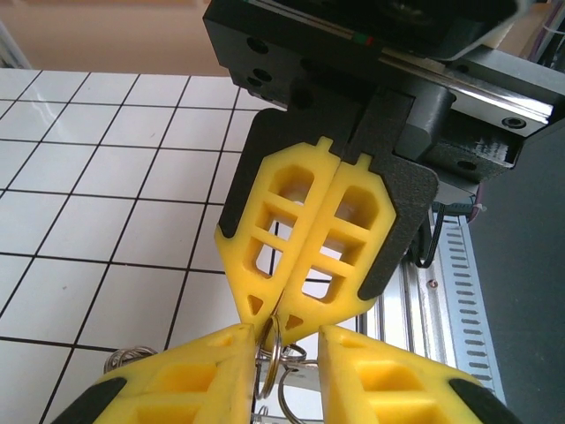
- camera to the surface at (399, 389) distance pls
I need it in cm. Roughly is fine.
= 7
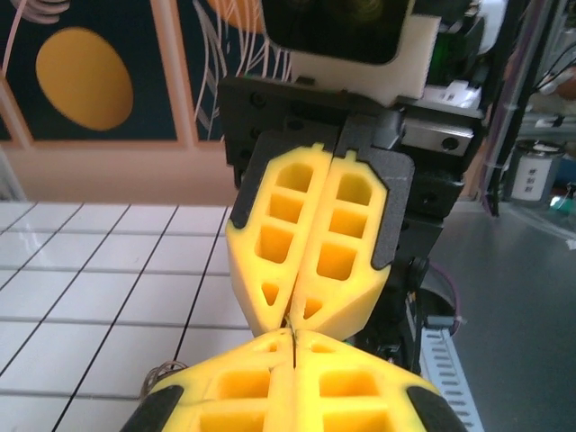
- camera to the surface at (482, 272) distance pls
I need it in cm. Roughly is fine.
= 54
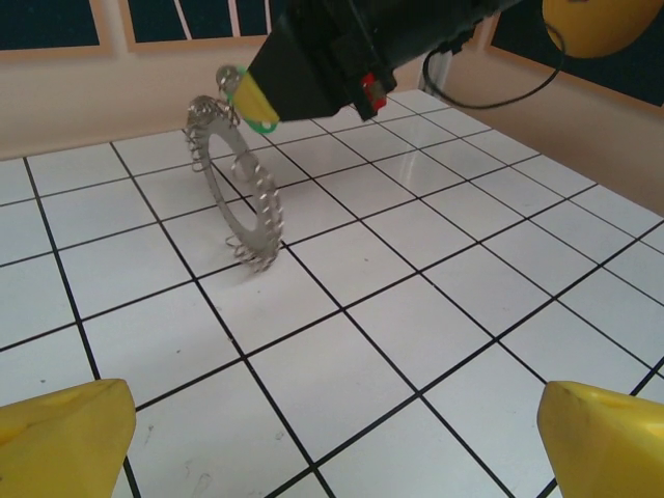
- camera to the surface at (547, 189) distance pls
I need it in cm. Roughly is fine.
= 59
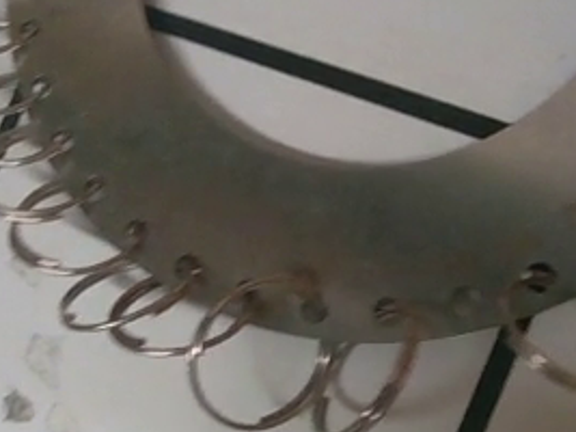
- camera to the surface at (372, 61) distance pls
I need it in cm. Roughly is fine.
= 14
